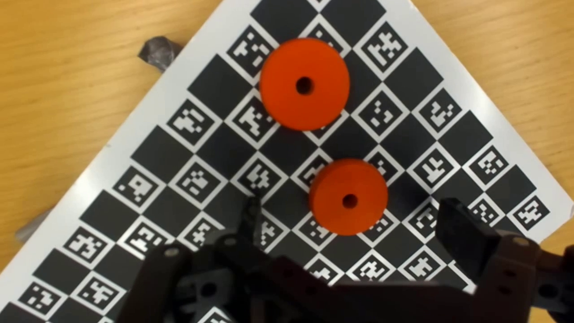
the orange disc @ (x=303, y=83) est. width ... 3.6 centimetres
